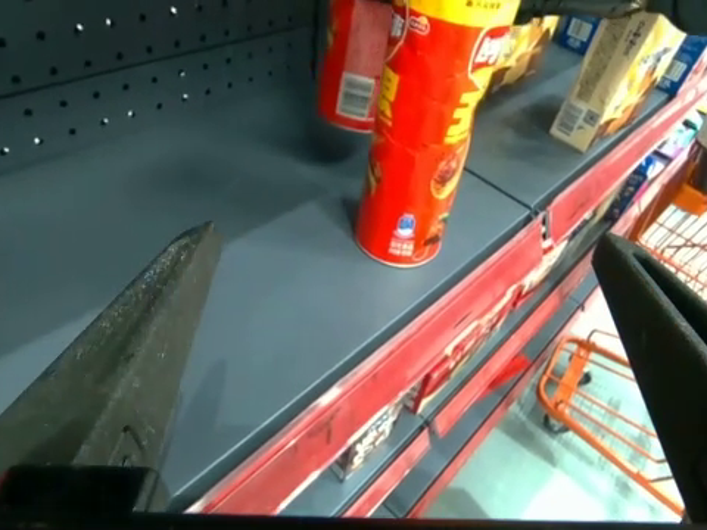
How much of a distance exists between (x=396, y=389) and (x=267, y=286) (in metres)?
0.108

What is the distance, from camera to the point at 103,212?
0.344 metres

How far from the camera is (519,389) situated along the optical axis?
4.285ft

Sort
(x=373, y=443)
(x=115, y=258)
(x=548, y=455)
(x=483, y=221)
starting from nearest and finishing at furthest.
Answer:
(x=115, y=258) < (x=483, y=221) < (x=373, y=443) < (x=548, y=455)

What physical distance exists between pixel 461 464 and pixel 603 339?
75.1 centimetres

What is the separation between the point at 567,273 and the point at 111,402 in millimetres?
1111

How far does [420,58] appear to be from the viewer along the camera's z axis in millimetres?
242

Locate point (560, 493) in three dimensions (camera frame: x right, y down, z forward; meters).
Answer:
(0.538, 0.595, 1.219)

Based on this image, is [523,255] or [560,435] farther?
[560,435]

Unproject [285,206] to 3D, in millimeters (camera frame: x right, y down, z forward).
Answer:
(-52, -45, 373)

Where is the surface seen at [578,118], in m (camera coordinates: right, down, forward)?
(0.235, -0.153, 0.496)

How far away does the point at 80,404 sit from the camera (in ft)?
0.240

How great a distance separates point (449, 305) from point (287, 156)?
0.637 ft

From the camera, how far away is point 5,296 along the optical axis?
284 millimetres

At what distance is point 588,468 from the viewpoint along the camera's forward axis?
1280 mm

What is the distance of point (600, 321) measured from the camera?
1591 millimetres

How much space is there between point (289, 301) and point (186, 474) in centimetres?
11.8

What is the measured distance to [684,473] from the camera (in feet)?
0.284

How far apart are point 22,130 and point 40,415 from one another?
36.3 cm

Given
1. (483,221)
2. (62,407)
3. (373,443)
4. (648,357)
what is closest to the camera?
(62,407)

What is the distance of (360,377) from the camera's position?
280 mm

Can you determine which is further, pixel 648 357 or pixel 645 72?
pixel 645 72

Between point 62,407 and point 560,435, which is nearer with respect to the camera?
point 62,407
